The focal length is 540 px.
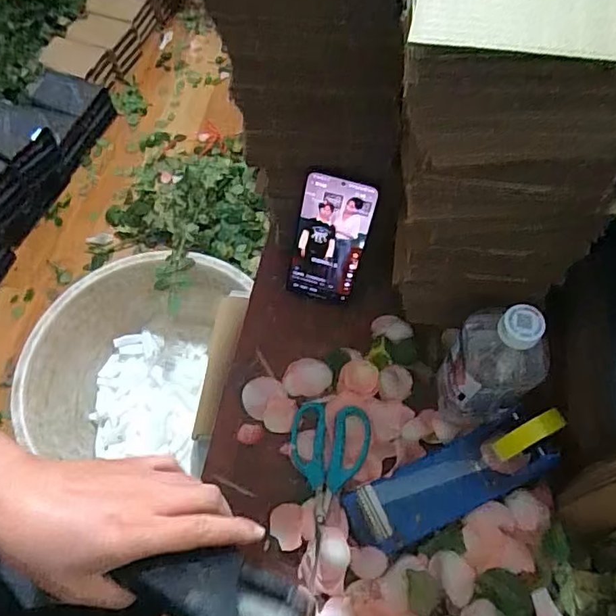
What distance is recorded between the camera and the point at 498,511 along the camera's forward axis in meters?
0.512

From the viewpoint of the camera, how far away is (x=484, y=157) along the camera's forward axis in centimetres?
36.4

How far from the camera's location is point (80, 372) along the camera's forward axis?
48.10 inches

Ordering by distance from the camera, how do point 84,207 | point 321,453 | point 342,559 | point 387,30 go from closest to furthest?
point 387,30 → point 342,559 → point 321,453 → point 84,207

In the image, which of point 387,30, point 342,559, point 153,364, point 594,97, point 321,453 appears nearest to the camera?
point 594,97

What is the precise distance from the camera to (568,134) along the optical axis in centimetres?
34.3

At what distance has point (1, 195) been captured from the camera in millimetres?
1549

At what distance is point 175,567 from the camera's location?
13.65 inches

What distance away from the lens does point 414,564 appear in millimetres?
497

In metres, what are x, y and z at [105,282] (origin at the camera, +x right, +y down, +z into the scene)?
(-0.466, -0.058, 1.238)

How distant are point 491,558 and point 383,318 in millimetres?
259

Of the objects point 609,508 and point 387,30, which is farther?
point 609,508

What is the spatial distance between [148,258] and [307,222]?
736 millimetres

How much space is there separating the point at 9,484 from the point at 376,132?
38.9 centimetres

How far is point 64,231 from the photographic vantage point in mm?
1763

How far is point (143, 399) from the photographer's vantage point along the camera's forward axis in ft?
4.337

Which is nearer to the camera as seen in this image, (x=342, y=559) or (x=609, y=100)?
(x=609, y=100)

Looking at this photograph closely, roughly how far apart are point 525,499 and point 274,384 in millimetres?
270

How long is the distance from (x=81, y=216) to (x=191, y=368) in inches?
30.31

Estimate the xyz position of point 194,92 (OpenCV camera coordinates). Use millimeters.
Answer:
(-412, -783, 1938)

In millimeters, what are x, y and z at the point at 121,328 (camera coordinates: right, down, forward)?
(-468, 52, 1355)

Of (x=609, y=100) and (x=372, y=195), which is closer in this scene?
(x=609, y=100)

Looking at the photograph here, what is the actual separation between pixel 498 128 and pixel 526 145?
26 mm
